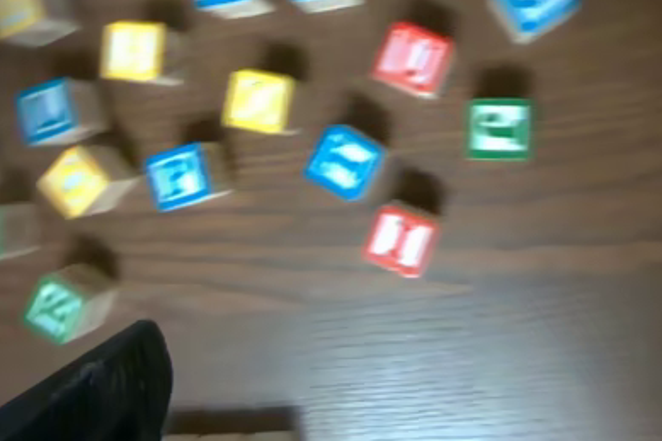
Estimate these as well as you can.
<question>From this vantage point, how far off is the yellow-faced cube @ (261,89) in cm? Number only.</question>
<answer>29.0</answer>
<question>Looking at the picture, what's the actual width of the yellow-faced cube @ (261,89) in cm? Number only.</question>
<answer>3.5</answer>
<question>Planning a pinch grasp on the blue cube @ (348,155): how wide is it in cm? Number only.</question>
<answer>3.4</answer>
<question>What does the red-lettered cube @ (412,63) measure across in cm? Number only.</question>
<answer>3.4</answer>
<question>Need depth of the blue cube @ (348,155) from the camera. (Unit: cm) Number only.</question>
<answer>28.3</answer>
